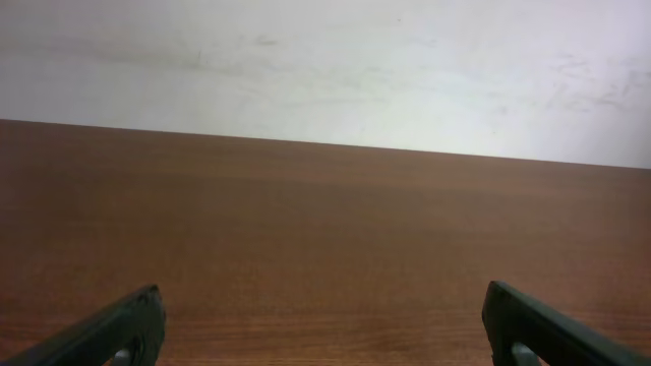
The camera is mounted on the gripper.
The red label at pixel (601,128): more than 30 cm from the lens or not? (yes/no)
This photo doesn't show any red label.
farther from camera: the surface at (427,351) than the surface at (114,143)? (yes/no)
No
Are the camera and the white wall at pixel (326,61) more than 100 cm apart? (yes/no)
No
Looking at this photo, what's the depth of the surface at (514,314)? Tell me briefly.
Roughly 8.1 cm.
